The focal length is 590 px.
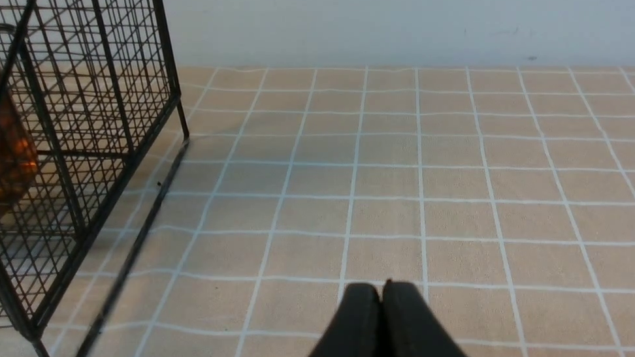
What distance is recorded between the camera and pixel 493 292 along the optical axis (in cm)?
33.1

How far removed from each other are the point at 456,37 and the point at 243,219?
11.77 inches

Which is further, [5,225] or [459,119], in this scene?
[459,119]

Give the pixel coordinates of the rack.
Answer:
[61,91]

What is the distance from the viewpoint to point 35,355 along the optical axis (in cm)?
32.1

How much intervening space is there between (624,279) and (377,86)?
293 mm

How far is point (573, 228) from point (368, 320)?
0.312m

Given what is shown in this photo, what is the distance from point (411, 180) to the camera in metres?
0.428

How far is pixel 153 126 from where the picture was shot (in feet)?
1.407

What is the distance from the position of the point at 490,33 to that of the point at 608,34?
11.2 cm

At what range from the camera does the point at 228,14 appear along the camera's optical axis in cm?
58.3

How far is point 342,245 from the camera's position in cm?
37.5

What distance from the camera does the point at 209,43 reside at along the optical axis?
1.981ft

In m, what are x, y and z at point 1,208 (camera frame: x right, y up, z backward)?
(-0.196, -0.019, -0.387)

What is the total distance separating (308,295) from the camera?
34.2 cm

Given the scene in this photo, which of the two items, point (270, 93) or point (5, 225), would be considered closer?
point (5, 225)

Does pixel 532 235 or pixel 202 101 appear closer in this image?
pixel 532 235

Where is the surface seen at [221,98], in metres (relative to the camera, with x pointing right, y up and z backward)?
(-0.088, 0.074, -0.552)
